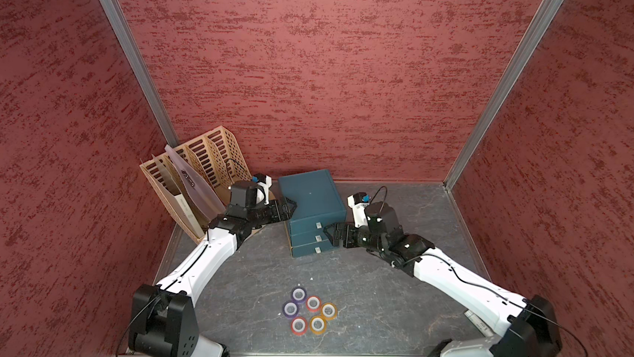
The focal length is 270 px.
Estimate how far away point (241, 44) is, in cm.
81.9
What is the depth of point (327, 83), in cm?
91.2
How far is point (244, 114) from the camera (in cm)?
101.0
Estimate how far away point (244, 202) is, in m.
0.647
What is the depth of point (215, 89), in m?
0.933
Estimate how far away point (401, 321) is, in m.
0.856
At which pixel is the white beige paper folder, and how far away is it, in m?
(175, 190), 0.794 m
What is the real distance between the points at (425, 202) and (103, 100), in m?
1.186
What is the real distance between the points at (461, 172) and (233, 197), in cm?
102.1
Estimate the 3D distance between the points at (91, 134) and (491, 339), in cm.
104.7
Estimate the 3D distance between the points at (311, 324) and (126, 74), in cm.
96.0
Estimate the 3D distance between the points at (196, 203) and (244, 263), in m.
0.280
